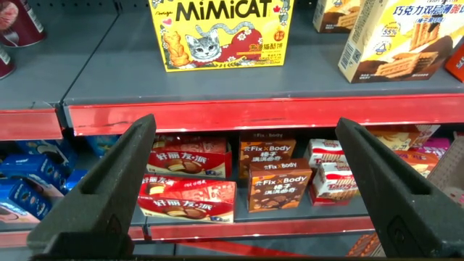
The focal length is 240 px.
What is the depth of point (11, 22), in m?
0.37
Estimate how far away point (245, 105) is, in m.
0.33
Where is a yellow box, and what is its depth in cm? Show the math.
Location: (220, 32)
Opposite edges: (156, 36), (288, 36)
Span in pixels = 288 − 156 = 132 px
True span ≈ 18.4 cm
Distance from the camera = focal length × true span ÷ span in pixels = 240 × 18.4 ÷ 132 = 33.5 cm
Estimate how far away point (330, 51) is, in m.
0.42
